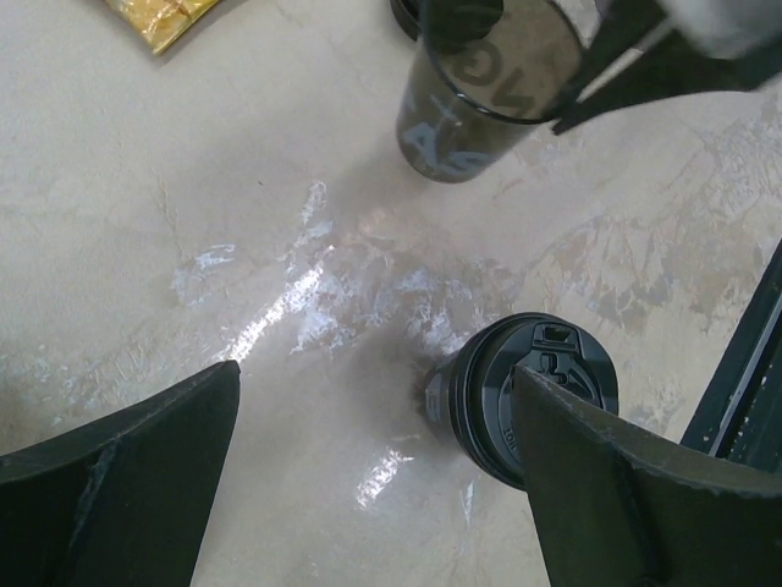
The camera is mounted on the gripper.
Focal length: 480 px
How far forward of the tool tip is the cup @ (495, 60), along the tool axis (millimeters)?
213 mm

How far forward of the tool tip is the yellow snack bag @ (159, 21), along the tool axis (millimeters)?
250 mm

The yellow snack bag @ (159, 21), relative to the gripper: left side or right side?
Left

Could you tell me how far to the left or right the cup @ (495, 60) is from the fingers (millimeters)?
Right: 67 mm

